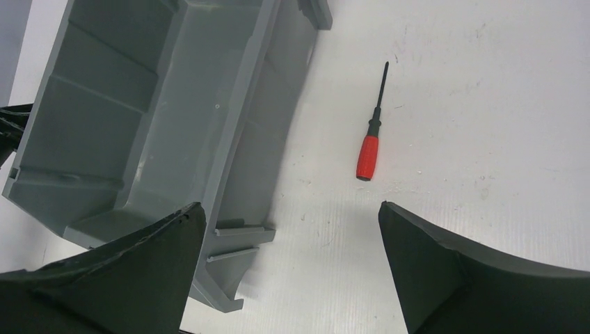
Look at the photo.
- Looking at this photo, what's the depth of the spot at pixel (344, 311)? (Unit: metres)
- 0.381 metres.
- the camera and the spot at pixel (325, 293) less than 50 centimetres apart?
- Yes.
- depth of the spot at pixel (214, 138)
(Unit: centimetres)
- 47.3 centimetres.
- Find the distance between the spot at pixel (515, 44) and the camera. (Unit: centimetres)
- 36.5 centimetres.
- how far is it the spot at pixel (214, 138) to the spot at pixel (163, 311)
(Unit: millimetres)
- 392 millimetres.
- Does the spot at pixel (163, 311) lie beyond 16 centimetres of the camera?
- No.
